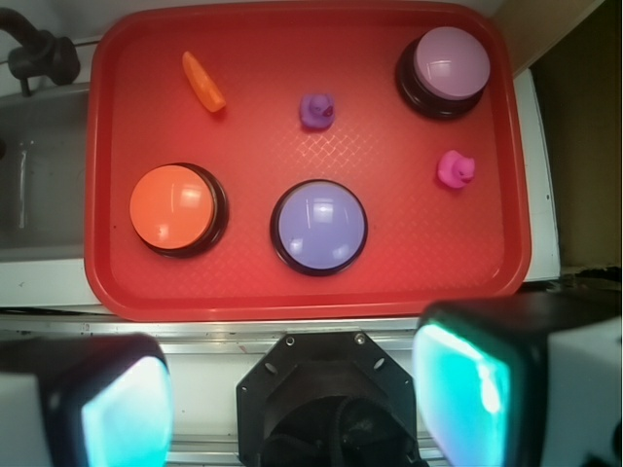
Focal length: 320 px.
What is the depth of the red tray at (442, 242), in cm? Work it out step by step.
Actual size ~ 41.2 cm
Edge pixels: (88, 166), (521, 154)
Apparent size = sqrt((521 - 88)**2 + (166 - 154)**2) = 433 px
Depth = focal length * actual size / apparent size = 320 * 41.2 / 433 = 30.4 cm
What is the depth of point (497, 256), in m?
0.303
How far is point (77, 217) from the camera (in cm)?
29.9
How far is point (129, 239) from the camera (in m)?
0.295
